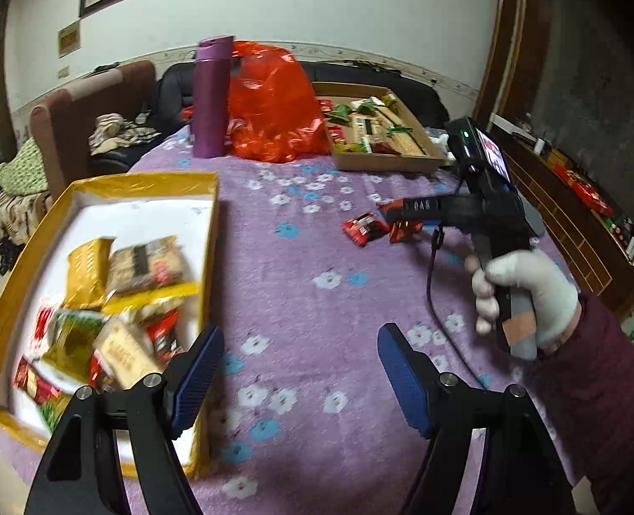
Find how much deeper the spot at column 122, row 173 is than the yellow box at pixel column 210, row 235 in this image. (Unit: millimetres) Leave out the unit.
713

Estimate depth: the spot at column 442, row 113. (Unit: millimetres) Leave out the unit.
1371

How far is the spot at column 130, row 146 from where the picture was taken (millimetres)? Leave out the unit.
943

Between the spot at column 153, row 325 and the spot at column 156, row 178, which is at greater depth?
spot at column 156, row 178

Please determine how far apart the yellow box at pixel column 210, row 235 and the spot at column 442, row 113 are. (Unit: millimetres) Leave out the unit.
1733

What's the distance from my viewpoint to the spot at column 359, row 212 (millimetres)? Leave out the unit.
348

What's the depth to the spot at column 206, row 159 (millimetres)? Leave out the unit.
389

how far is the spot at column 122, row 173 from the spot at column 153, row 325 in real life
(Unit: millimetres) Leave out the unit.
1186

